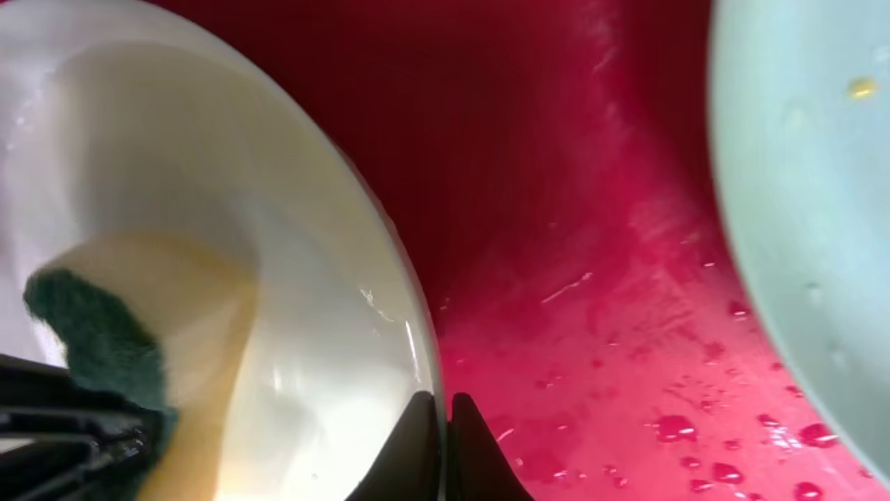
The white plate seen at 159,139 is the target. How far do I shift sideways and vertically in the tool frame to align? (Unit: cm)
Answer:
It's 7.5 cm to the left and 4.8 cm up.
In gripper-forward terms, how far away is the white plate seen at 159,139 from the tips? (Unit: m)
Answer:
It's 0.047 m.
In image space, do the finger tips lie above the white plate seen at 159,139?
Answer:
No.
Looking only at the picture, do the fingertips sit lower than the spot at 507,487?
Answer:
No.
